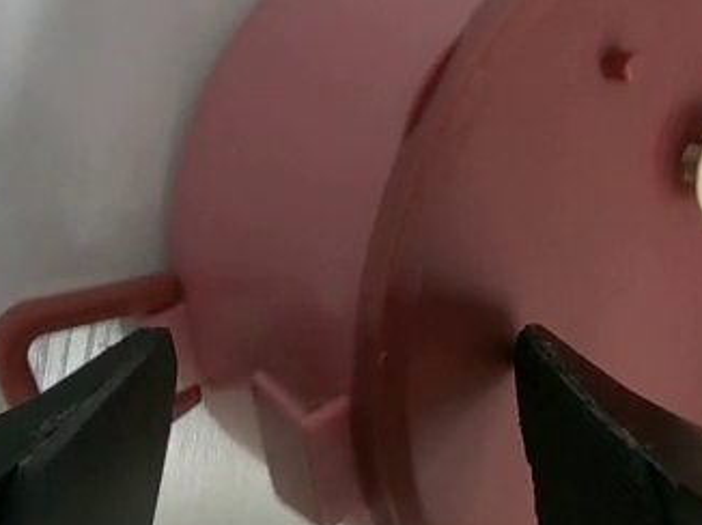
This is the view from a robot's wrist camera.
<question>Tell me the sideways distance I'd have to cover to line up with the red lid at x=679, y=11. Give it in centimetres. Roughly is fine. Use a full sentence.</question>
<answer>The side-to-side move that centers the gripper on the red lid at x=679, y=11 is 6 cm right.</answer>
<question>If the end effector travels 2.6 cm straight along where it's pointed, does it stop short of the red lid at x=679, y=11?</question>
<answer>Yep.</answer>
